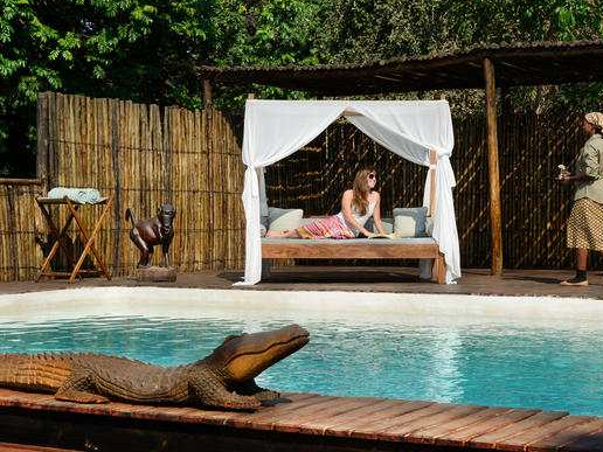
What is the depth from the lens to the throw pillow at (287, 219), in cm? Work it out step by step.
Edges: (267, 219), (303, 219)
Real size across the line of sight ≈ 38.1 cm
Apparent size = 303 - 267 = 36 px
Focal length ≈ 1020 px
Distance from the camera = focal length · real size / apparent size = 1020 · 38.1 / 36 = 1079.5 cm
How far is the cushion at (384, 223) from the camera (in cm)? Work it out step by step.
Edges: (364, 225), (394, 226)
Real size across the line of sight ≈ 30.8 cm
Apparent size = √((394 - 364)² + (226 - 225)²) = 30 px
Distance from the camera = focal length · real size / apparent size = 1020 · 30.8 / 30 = 1047.2 cm
